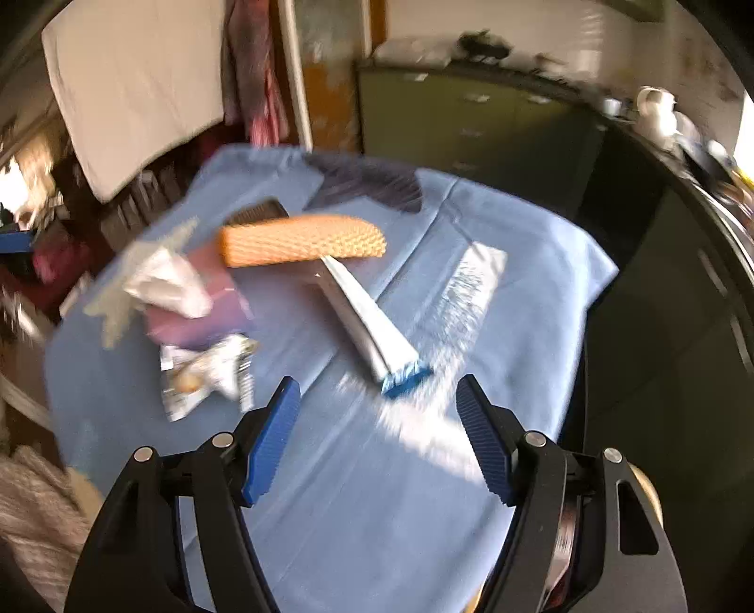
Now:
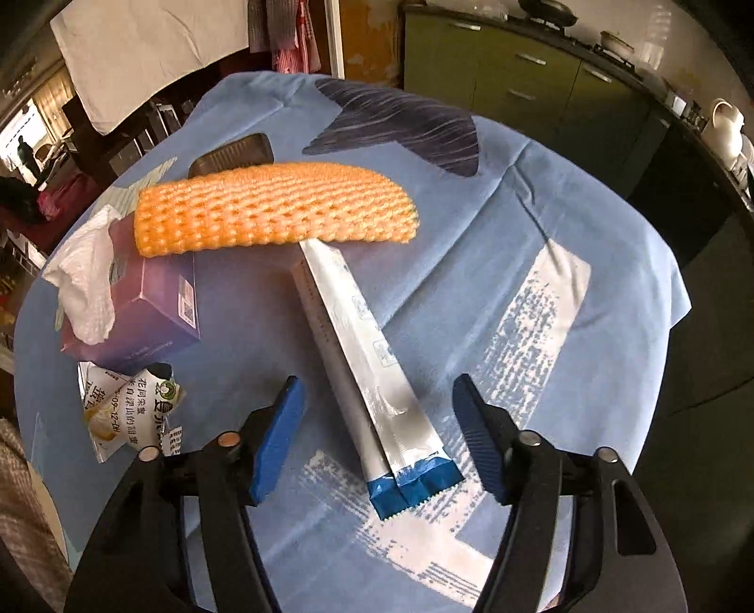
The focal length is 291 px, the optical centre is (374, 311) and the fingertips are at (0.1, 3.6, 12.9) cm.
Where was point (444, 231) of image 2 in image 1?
[404, 247]
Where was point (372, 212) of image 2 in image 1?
[359, 239]
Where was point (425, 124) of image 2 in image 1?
[383, 181]
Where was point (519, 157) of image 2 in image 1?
[449, 194]
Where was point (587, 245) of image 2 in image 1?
[501, 240]
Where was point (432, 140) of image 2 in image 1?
[390, 191]
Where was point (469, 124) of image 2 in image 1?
[413, 176]
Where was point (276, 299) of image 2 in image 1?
[306, 296]
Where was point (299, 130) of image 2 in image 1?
[295, 194]
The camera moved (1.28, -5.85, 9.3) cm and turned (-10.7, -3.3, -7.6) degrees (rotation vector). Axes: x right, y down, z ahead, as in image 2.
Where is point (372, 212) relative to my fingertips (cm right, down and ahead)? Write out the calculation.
In image 1: (359, 239)
Lens distortion: small
Without the rotation = (359, 239) rotated by (10.7, 3.3, 7.6) degrees = (389, 178)
Parallax in y = 178 - 212 = -34 px
Pixels from centre = 178 - 311 = -133 px
Depth = (focal length · move down - pixels from centre · move ahead) / parallax = (291 · (-5.85) - (-133) · 9.3) / (-34) = (-1702.35 - (-1236.9)) / (-34) = -465.45 / (-34) = 13.7 cm
Right of the camera ≈ -0.1 cm
Down from the camera ≈ -4.9 cm
From the fingertips = (right, down, depth) - fingertips = (-0.1, -4.9, 13.7) - (0.1, 3.6, 12.9) = (-0.2, -8.5, 0.8) cm
Is that point where the fingertips would close? no
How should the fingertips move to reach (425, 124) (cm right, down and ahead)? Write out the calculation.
In image 1: (383, 181)
Lens distortion: too large to triangulate
Depth ≈ 21.3 cm
Right of the camera ≈ 4.5 cm
Down from the camera ≈ -16.3 cm
From the fingertips = (right, down, depth) - fingertips = (4.5, -16.3, 21.3) - (0.1, 3.6, 12.9) = (4.4, -19.9, 8.4) cm
Is that point where the fingertips would close? no
